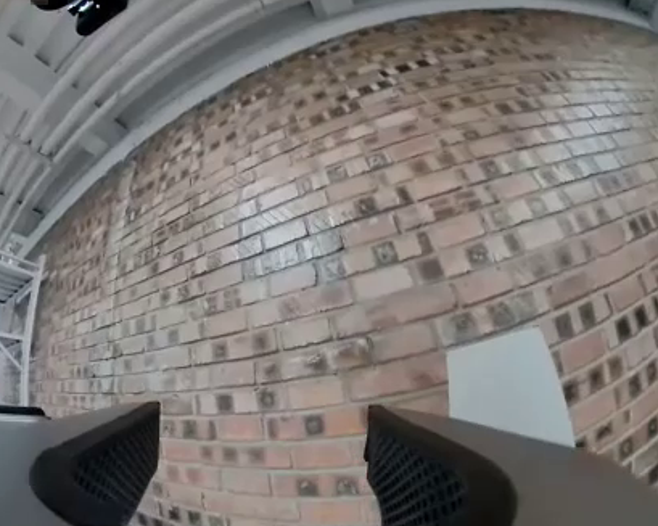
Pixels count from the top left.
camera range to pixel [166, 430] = 44.1 cm.
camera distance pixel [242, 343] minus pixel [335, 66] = -30.5 cm.
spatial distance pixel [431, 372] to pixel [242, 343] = 39.1 cm.
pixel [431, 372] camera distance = 41.7 cm.
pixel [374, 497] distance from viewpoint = 34.3 cm.
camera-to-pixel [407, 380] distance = 41.9 cm.
